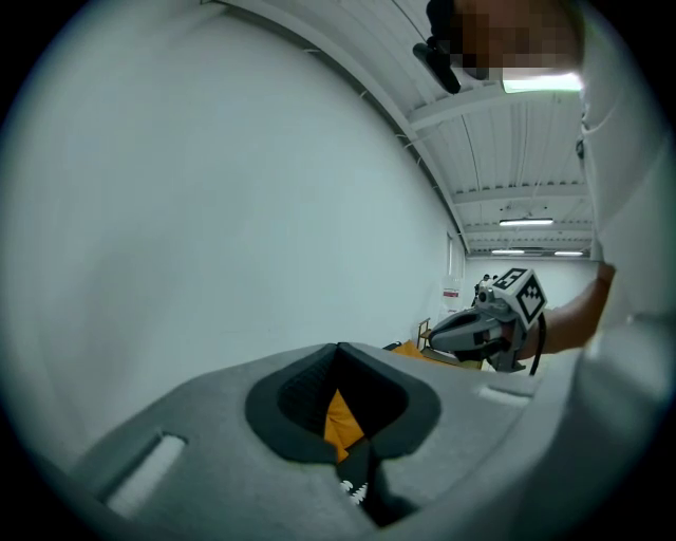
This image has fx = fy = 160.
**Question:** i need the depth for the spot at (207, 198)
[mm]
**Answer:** In camera coordinates, the spot at (207, 198) has a depth of 443 mm.

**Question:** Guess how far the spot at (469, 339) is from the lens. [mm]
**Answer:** The depth of the spot at (469, 339) is 176 mm.

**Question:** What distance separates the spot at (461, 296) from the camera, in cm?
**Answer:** From the lens, the spot at (461, 296) is about 181.2 cm away.

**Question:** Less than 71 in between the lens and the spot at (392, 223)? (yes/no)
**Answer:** yes

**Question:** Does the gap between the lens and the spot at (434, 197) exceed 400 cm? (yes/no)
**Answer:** no

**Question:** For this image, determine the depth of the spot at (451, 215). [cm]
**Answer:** From the lens, the spot at (451, 215) is about 330.6 cm away.

